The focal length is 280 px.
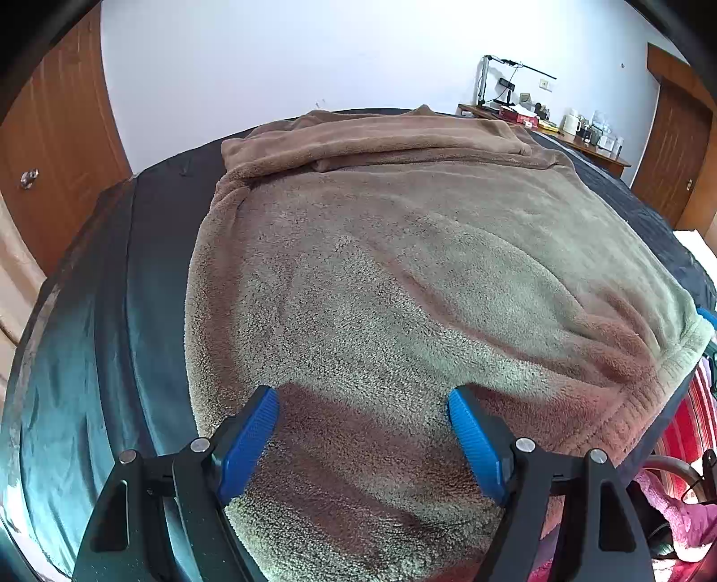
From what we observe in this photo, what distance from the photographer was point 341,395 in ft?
0.386

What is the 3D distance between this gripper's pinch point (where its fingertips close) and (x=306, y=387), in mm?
27

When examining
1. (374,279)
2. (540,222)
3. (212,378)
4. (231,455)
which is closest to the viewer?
(231,455)

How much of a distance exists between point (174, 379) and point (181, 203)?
0.239m

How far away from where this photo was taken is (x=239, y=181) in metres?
0.233

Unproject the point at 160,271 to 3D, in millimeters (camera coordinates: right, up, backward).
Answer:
(-171, 31, -192)

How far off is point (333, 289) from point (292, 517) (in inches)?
4.60

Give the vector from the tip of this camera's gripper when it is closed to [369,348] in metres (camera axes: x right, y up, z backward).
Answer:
(0.004, 0.015, -0.001)

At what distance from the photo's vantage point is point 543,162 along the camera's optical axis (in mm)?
308

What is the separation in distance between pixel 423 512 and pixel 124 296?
0.260 m

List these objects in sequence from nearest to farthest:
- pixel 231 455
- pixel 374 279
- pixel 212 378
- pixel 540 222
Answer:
pixel 231 455, pixel 212 378, pixel 374 279, pixel 540 222

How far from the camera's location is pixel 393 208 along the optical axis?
20.8 centimetres

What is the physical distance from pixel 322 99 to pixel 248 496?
1.700 meters

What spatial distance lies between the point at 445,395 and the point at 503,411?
0.029m

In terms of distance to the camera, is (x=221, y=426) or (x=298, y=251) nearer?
(x=221, y=426)

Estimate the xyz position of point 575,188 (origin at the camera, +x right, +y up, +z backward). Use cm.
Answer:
(29.4, 16.4, -27.6)

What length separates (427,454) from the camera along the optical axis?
0.332 ft

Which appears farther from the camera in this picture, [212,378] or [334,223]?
[334,223]

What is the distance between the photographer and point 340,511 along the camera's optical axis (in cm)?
8.8

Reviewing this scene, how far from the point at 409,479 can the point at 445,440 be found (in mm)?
22

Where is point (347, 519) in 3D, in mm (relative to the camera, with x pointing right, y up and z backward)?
(-5, -82, -86)

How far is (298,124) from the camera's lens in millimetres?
397

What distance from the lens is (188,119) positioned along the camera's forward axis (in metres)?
1.089

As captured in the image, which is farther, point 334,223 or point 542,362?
point 334,223

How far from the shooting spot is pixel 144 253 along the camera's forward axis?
0.211m

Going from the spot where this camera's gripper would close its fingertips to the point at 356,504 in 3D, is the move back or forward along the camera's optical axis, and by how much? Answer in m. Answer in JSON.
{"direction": "back", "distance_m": 0.041}

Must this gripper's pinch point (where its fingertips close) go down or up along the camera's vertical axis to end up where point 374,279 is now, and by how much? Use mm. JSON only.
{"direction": "up", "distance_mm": 50}
